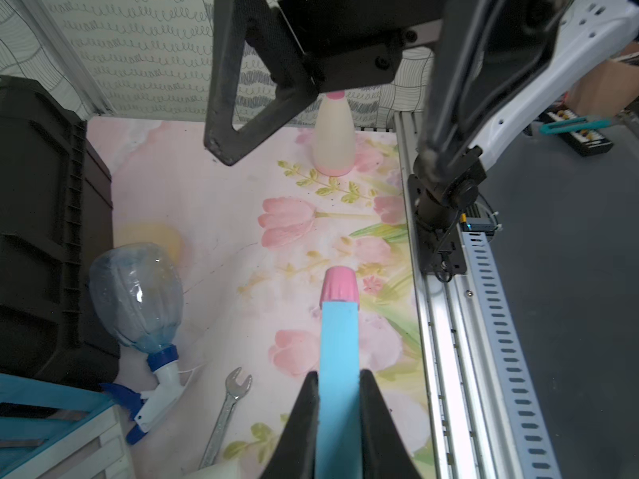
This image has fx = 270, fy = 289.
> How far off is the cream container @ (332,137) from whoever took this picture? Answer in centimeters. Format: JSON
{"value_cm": 47.2}
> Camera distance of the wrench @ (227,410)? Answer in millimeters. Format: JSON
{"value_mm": 326}
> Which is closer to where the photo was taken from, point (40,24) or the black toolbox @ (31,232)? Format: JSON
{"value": "black toolbox @ (31,232)"}
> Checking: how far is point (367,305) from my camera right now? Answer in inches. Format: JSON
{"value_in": 15.2}
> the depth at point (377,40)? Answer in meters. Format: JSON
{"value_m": 0.126}
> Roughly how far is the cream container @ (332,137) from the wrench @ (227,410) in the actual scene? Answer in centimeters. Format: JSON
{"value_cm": 40.7}
